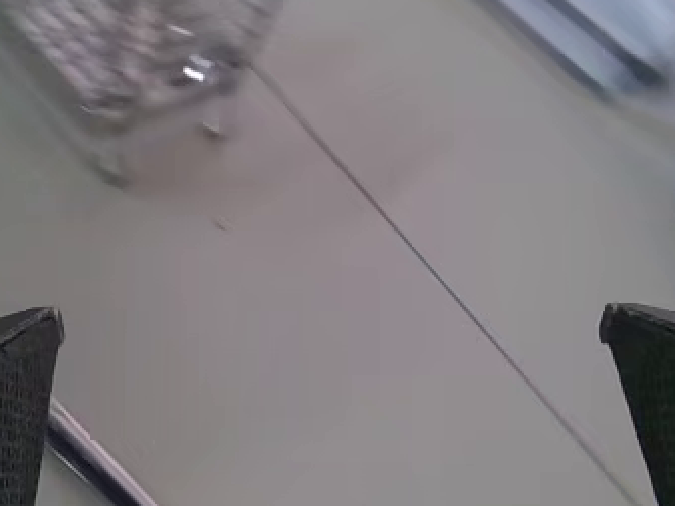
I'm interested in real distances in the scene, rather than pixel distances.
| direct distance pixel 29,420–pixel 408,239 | 281 millimetres |
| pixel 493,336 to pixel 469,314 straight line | 14 millimetres |
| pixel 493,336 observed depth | 345 millimetres |
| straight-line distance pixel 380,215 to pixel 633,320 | 274 millimetres |
